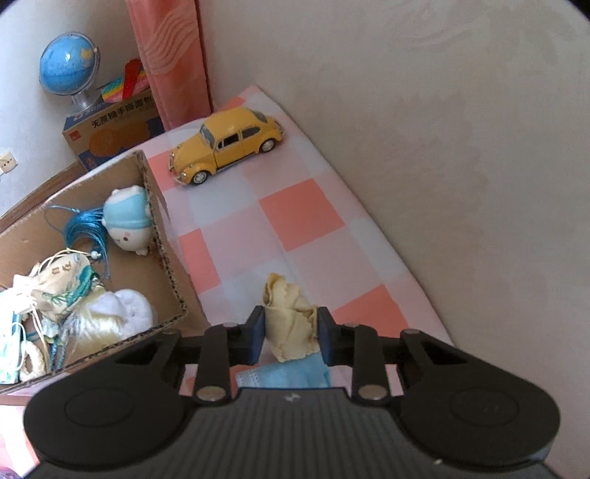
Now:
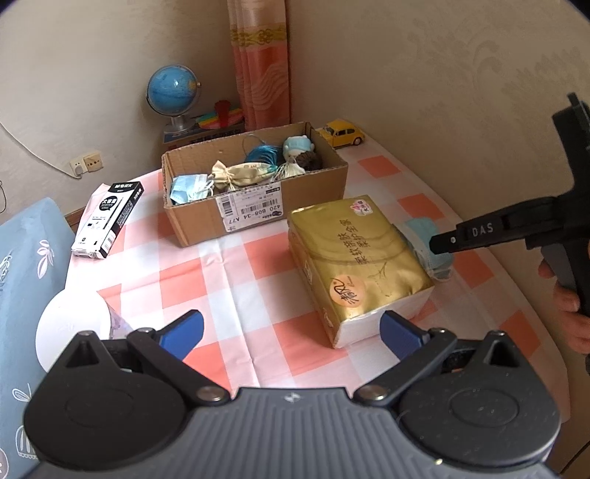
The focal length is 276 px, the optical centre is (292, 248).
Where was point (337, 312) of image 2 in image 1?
out of view
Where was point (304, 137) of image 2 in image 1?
[133, 193]
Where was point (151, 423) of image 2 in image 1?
on the gripper
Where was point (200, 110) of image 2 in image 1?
[106, 78]
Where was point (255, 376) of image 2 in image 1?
out of view
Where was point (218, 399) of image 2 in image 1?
on the gripper
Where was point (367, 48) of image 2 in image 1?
out of view
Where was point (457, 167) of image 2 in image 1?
[464, 256]
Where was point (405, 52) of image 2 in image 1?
out of view
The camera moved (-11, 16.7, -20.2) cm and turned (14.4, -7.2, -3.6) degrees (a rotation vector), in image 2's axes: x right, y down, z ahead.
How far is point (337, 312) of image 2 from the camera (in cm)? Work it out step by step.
In image 1: out of view, so can't triangulate
Estimated depth ≈ 20.5 cm
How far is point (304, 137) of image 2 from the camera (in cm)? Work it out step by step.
In image 1: (133, 193)
Lens distortion: too large to triangulate
Estimated depth ≈ 39.3 cm
